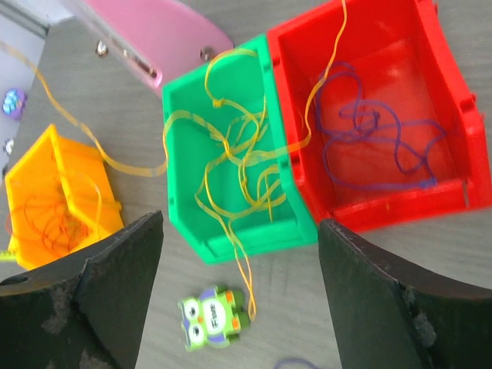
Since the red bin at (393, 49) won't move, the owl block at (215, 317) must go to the right in the image to meet it.
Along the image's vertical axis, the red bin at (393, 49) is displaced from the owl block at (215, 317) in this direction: up.
